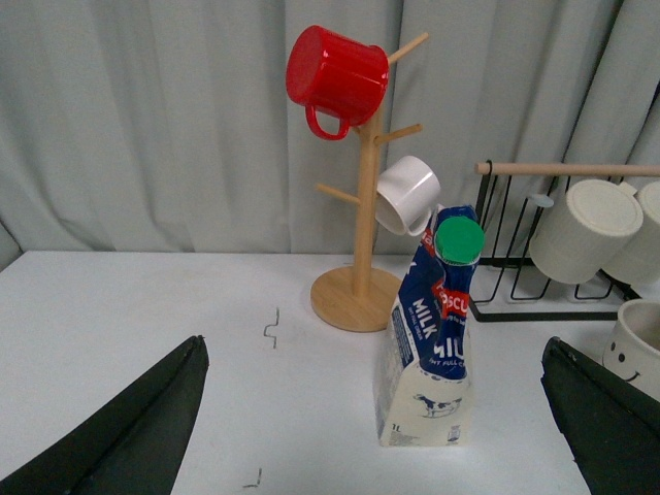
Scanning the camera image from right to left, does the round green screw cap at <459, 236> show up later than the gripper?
no
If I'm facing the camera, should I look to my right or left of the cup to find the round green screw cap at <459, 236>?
left
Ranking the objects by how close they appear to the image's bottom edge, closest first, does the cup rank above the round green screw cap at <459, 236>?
no
